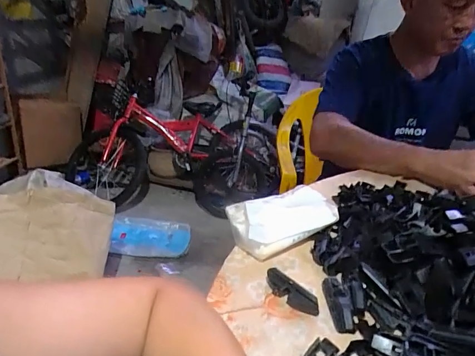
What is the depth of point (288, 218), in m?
0.48
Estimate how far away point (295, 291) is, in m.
0.41
